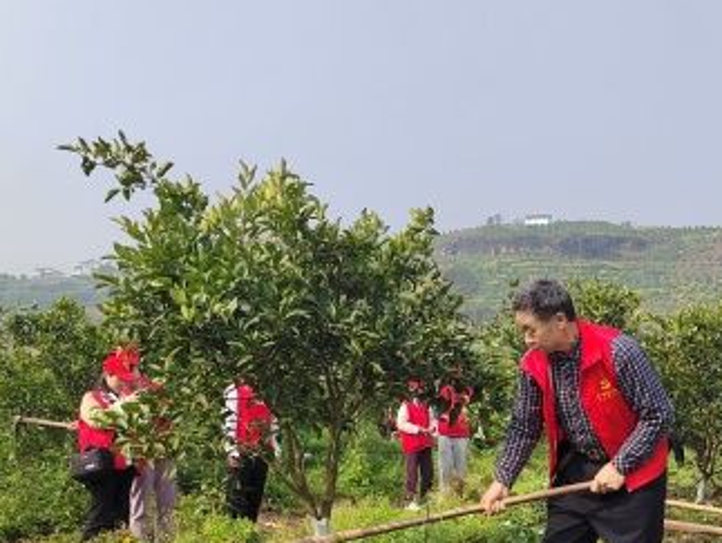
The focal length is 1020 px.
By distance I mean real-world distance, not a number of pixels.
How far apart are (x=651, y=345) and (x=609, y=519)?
6.04m

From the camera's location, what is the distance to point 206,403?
18.7 feet

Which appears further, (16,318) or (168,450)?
(16,318)

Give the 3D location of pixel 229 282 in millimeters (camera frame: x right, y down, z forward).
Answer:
(-681, 61, 5307)

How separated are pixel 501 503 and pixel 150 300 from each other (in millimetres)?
2169

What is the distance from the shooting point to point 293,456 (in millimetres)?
6114

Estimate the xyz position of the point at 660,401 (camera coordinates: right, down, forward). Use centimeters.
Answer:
(146, 63, 493)

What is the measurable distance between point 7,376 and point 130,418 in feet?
25.5

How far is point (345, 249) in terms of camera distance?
5750 millimetres

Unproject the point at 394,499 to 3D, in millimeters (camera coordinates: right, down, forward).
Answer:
(391, 2662, 11765)

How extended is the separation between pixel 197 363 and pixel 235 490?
2.86 meters

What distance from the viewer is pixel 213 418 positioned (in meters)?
5.70

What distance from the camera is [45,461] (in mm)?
11729

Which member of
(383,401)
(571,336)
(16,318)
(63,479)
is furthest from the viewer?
(16,318)

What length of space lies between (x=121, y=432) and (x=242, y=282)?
45.8 inches

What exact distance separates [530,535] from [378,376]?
10.7 ft

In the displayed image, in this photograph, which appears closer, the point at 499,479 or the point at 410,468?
the point at 499,479

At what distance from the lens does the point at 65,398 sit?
1200 cm

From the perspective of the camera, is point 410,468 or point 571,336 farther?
point 410,468

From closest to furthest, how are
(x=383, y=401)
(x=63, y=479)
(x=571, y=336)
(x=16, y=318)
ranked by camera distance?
(x=571, y=336), (x=383, y=401), (x=63, y=479), (x=16, y=318)

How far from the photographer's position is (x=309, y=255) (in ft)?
18.5

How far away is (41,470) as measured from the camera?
36.1ft

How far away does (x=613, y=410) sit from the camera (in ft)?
16.5
